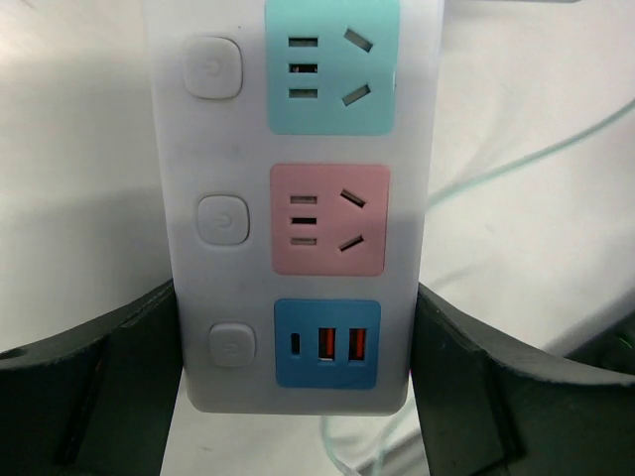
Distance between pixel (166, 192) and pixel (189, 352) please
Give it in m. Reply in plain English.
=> I get 0.052 m.
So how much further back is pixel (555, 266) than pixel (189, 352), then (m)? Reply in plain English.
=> 0.178 m.
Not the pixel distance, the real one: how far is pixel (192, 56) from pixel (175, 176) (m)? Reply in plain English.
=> Looks like 0.033 m.
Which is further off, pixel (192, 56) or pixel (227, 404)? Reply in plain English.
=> It would be pixel (227, 404).
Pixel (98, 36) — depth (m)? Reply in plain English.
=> Around 0.117 m.
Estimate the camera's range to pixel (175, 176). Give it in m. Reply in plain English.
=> 0.111 m, roughly.
